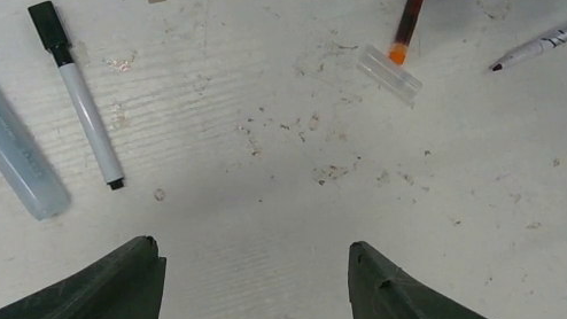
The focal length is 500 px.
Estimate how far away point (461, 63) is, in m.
0.312
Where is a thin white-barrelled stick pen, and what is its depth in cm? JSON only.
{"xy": [44, 14], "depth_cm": 25.8}
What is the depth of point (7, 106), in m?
0.262
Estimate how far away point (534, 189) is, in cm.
32.8
